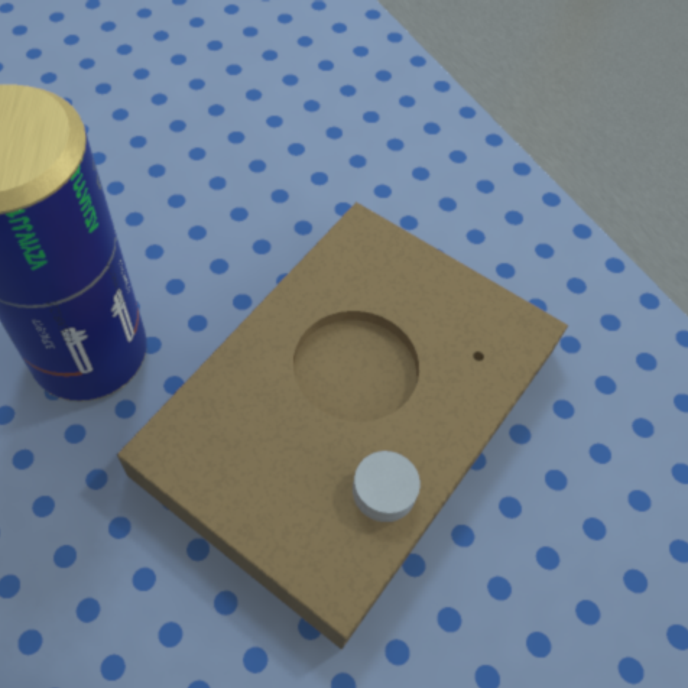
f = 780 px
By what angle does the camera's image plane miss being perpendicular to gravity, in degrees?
30
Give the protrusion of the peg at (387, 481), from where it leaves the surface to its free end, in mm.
11
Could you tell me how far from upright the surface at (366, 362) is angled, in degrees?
90
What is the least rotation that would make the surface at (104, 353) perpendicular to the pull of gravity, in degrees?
90
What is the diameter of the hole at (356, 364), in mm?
52
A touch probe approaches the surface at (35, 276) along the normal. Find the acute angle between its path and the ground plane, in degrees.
0
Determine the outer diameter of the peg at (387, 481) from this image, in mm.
24
